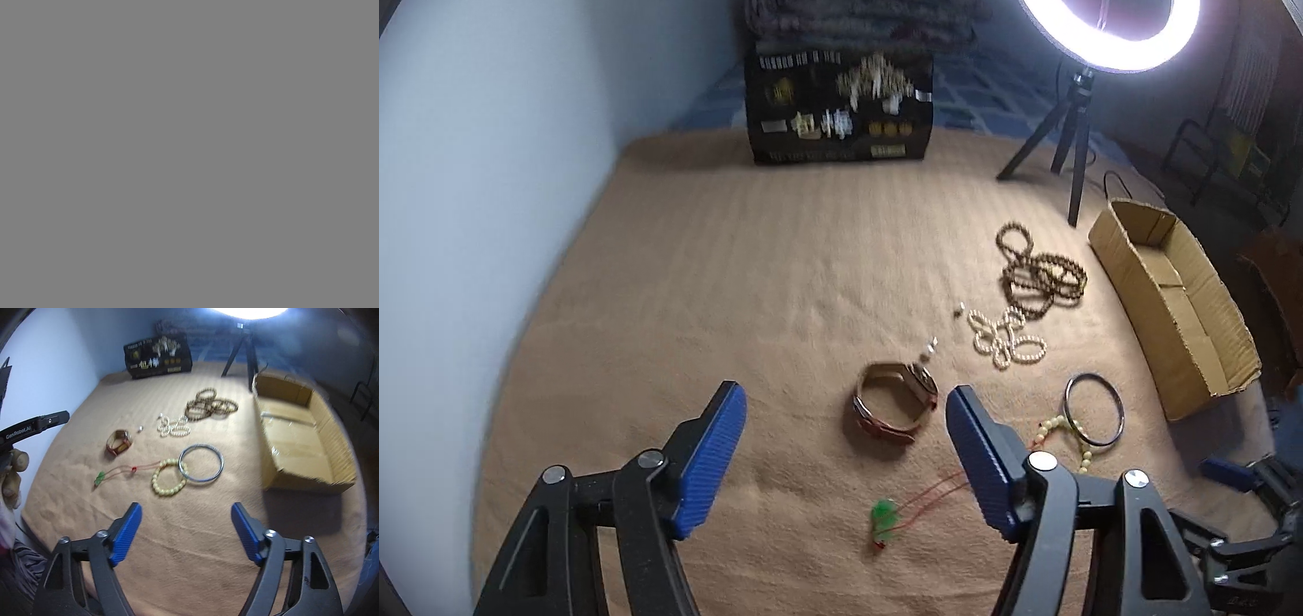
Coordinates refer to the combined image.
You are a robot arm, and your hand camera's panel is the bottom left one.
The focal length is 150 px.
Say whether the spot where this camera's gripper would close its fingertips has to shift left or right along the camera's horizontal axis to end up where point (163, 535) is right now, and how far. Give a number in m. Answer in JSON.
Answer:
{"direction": "left", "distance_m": 0.034}

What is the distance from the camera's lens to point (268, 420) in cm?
25.5

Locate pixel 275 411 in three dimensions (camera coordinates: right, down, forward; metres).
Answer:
(0.195, -0.118, 0.263)

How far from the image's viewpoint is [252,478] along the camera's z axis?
20.5 cm

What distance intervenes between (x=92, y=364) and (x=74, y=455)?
1.635ft

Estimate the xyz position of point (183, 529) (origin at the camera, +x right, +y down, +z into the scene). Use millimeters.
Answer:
(-5, 86, 185)

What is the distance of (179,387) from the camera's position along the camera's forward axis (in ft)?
1.220

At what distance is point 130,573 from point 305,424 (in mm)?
431

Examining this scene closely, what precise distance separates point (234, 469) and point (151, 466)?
137mm

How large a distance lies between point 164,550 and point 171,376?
0.491m

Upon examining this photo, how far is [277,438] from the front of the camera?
229 millimetres

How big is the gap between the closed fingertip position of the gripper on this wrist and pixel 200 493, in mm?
81

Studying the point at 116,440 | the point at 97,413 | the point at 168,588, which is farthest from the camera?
the point at 97,413

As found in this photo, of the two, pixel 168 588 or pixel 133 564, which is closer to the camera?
pixel 168 588

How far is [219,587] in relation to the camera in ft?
0.443

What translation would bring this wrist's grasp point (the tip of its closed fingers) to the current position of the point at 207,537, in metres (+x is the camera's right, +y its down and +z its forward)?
(0.026, 0.058, 0.045)

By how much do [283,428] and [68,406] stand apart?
0.731 metres

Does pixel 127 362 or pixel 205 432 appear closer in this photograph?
pixel 205 432

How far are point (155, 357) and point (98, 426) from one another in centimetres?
30.0

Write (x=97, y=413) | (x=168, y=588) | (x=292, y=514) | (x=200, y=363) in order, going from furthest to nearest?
(x=200, y=363), (x=97, y=413), (x=292, y=514), (x=168, y=588)

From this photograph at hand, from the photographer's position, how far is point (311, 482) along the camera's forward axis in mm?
124

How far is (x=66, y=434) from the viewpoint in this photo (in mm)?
371

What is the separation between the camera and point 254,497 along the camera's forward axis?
191 mm

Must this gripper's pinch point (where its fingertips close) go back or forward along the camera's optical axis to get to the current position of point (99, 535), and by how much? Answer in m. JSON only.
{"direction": "back", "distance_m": 0.063}

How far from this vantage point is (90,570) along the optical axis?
6.24 inches

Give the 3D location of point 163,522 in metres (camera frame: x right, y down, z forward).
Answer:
(-0.033, 0.080, 0.193)
